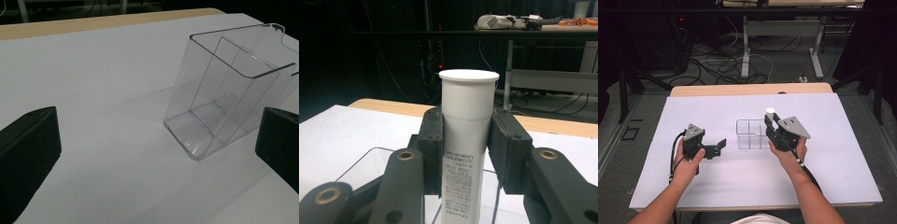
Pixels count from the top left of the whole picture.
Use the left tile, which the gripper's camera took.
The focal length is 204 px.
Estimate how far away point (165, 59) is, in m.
0.323
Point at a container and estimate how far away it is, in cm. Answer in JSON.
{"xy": [231, 106], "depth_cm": 14.8}
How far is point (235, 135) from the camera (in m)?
0.208
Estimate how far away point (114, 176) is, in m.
0.177
